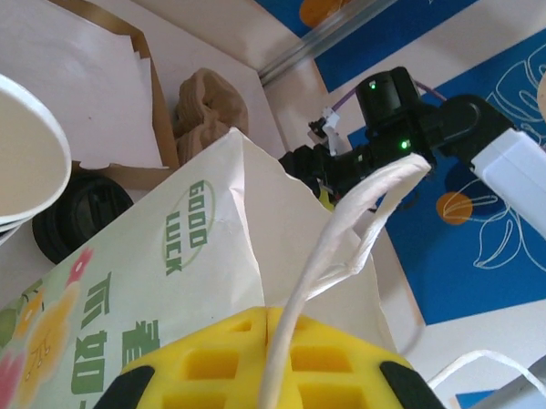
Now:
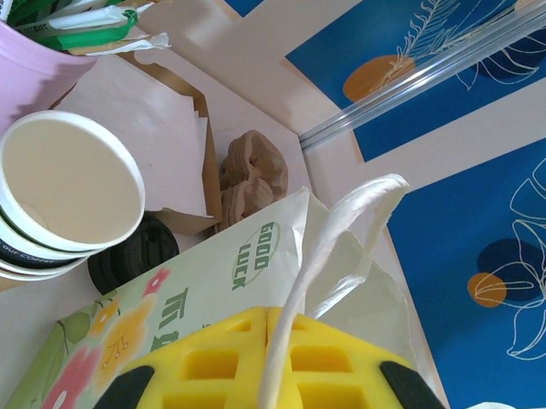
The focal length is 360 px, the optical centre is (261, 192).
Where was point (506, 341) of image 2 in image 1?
[472, 253]
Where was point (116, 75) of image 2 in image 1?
[29, 14]
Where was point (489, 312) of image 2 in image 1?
[457, 230]
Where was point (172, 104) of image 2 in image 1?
[107, 46]
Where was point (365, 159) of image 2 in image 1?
[329, 90]
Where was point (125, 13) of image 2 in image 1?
out of view
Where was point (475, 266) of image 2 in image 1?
[443, 187]
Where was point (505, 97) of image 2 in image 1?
[468, 7]
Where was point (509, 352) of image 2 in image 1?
[475, 264]
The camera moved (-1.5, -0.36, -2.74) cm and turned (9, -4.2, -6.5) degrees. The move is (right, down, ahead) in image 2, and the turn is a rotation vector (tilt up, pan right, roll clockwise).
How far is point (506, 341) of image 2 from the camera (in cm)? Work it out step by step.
In image 1: (472, 253)
Lens distortion: small
Corrected for the turn = (472, 253) rotated by (-9, 4.2, 6.5) degrees = (508, 346)
Shift in y = 346 - 341 = 5 px, too small to triangulate
Depth by eye: about 61.5 cm
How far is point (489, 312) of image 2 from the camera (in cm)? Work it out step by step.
In image 1: (457, 230)
Lens distortion: small
Corrected for the turn = (457, 230) rotated by (-9, 4.2, 6.5) degrees = (491, 317)
Shift in y = 317 - 312 = 5 px, too small to triangulate
Depth by eye: about 64.0 cm
